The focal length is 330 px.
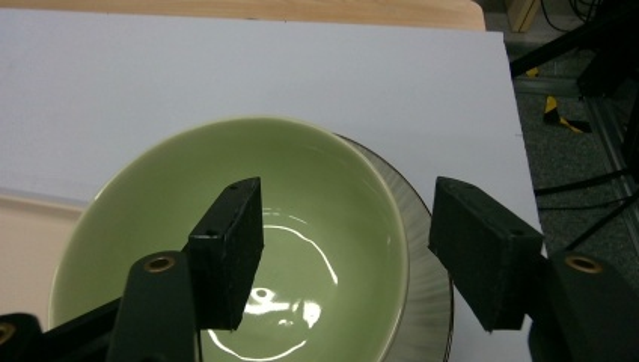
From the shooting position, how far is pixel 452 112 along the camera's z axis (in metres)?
0.238

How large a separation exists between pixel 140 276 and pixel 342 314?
0.103 meters

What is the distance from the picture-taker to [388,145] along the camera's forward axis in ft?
0.738

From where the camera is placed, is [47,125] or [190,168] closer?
[190,168]

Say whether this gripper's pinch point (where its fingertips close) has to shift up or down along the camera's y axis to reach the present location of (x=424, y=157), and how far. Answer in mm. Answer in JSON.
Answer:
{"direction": "up", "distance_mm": 22}

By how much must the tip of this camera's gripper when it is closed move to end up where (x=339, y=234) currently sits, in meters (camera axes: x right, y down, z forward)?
(0.001, 0.019, 0.046)

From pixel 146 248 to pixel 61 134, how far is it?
0.180 meters

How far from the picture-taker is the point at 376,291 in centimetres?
13.2

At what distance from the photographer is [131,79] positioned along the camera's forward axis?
0.286 meters

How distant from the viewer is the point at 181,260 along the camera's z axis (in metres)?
0.067

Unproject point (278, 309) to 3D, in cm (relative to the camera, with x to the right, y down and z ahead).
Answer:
(-1.9, 6.1, 15.4)

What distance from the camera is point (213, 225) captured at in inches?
2.84

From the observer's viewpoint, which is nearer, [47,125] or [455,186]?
[455,186]

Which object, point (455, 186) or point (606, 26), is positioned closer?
point (455, 186)

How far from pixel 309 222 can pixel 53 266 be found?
153 millimetres

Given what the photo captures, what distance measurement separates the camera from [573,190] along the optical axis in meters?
0.901

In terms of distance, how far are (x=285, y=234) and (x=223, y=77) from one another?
169mm

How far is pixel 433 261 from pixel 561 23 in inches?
56.99

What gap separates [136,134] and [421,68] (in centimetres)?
23.0

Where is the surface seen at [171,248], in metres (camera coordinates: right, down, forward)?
(-0.068, 0.031, 0.151)

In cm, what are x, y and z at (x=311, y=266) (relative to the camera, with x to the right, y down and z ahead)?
(-0.4, 4.3, 16.3)

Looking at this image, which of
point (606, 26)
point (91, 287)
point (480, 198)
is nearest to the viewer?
point (480, 198)

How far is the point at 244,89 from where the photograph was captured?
26.7cm

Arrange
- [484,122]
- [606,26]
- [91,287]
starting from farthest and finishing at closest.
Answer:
1. [606,26]
2. [484,122]
3. [91,287]

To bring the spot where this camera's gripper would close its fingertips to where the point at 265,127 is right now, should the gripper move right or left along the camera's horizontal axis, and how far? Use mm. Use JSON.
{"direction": "left", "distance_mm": 33}

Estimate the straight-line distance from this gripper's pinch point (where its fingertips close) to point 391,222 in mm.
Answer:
23

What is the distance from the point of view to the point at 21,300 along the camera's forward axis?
178 mm
